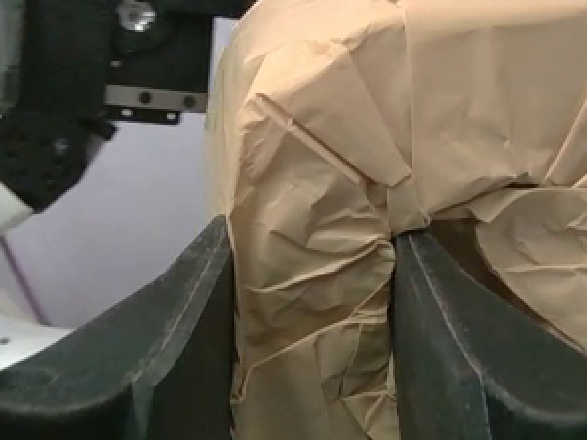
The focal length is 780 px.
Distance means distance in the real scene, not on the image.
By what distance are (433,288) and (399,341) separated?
0.018 meters

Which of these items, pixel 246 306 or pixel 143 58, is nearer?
pixel 246 306

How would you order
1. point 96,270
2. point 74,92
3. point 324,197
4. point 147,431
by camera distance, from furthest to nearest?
point 96,270 > point 74,92 > point 324,197 > point 147,431

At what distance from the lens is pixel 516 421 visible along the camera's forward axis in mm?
51

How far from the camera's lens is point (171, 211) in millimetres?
852

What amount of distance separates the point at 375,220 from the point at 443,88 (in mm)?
24

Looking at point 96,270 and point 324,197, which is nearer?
point 324,197

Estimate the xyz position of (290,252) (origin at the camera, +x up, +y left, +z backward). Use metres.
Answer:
(-0.005, 0.000, -0.127)

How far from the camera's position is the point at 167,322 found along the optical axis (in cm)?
9.4

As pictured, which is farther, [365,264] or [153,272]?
[153,272]

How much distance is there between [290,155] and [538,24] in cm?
4.7

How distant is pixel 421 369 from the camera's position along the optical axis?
0.317ft

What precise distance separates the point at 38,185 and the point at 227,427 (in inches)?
14.61

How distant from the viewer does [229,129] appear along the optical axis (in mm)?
132

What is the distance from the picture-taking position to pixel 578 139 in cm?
12.9

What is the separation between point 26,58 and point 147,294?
25.7cm

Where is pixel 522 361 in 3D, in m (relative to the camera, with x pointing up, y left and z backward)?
(-0.014, -0.023, -0.080)

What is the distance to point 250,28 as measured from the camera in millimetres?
152

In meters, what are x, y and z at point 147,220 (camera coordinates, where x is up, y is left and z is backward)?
(0.001, 0.157, -0.854)

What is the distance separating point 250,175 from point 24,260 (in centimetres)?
78.1

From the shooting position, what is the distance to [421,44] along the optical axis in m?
0.122

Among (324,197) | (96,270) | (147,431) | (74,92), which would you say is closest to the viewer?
(147,431)

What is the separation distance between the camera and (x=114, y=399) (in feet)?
0.209
